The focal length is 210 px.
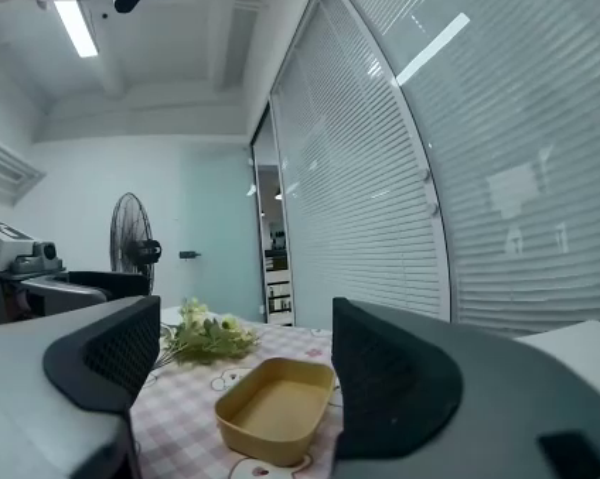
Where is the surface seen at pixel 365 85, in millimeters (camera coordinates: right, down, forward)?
(296, -588, 729)

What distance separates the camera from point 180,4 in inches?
44.34

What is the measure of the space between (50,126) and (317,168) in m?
3.548

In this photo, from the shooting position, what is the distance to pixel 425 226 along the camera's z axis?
635 mm

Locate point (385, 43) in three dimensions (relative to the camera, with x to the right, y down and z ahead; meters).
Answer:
(0.357, -0.662, 0.575)

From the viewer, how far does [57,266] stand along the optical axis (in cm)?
14.8

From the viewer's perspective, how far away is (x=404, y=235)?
0.718 metres

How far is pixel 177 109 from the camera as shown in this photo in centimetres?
214.4

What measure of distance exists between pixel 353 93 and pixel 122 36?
2693 mm

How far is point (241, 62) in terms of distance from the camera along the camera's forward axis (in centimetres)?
222.2

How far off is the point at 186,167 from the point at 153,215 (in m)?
0.686

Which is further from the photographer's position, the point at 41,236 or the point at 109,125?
the point at 109,125

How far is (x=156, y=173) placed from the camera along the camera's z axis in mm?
1983

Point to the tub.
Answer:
(276, 409)

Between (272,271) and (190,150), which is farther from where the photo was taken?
(272,271)

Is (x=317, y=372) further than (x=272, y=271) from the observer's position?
No

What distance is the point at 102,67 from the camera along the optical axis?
1.225 m

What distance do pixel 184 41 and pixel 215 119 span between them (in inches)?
43.23
